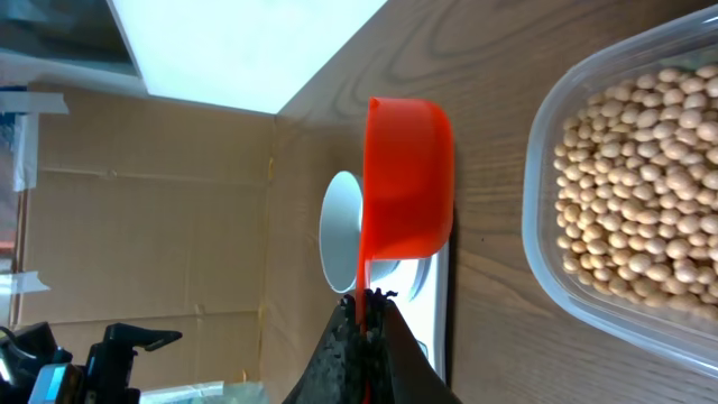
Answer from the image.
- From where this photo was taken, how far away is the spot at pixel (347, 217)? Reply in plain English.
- The camera depth at the spot at pixel (347, 217) is 41.9 cm.
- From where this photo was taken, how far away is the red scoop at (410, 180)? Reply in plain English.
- The camera depth at the red scoop at (410, 180) is 10.1 cm.
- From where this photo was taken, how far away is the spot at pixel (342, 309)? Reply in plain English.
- The camera depth at the spot at pixel (342, 309) is 9.1 cm.
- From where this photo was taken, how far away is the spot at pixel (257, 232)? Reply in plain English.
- The camera depth at the spot at pixel (257, 232) is 111.1 cm.
